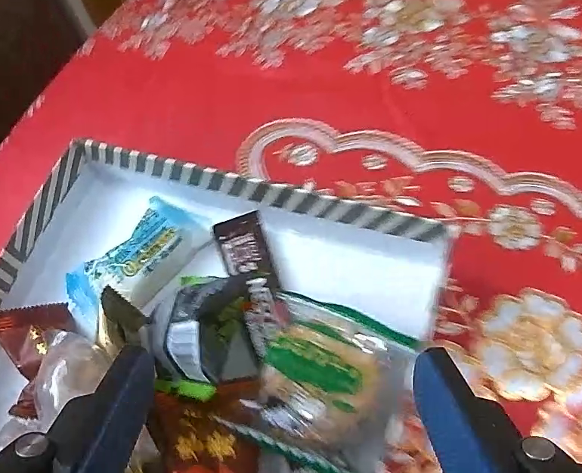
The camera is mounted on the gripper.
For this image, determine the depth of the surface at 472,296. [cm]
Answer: 21.9 cm
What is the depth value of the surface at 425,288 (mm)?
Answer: 219 mm
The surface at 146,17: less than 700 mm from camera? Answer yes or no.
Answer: Yes
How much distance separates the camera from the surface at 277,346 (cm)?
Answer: 18.5 cm
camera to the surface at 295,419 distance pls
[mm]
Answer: 167 mm
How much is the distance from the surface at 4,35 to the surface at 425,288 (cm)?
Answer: 59.4 cm
